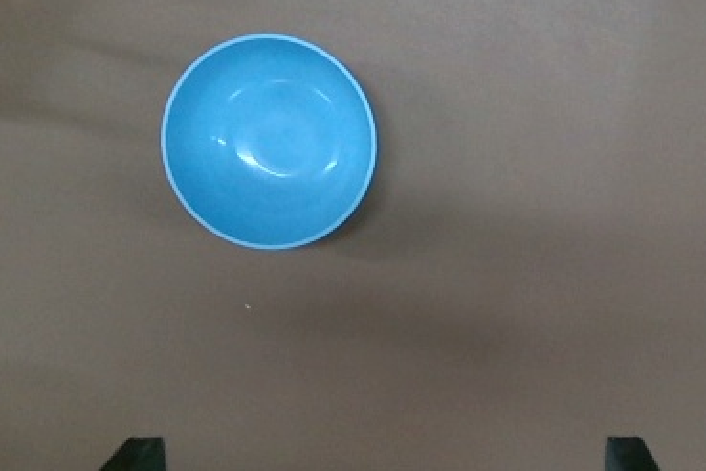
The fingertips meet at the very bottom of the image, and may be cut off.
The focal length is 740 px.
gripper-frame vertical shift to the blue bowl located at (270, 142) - 5.3cm up
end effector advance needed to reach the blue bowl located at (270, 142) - 34.4cm
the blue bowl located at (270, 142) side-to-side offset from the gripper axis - 10.1cm to the left
